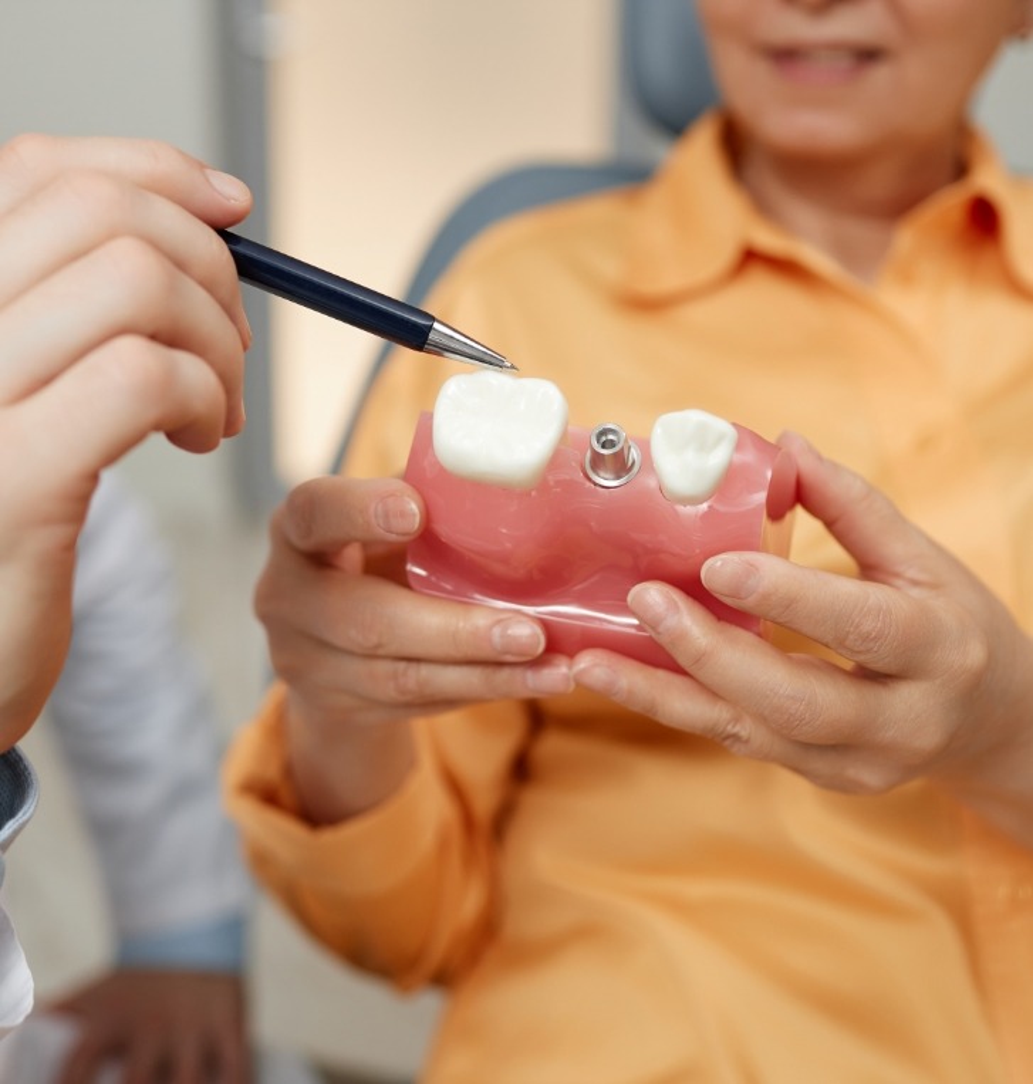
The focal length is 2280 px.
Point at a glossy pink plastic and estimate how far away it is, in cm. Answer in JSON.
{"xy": [593, 539], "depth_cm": 57.7}
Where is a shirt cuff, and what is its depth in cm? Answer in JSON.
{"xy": [328, 846], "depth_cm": 70.4}
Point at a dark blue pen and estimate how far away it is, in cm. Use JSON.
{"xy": [353, 304], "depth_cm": 55.0}
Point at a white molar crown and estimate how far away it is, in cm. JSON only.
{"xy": [498, 428], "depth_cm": 55.0}
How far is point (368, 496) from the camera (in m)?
0.575
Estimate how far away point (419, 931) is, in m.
0.742
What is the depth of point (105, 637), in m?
0.946
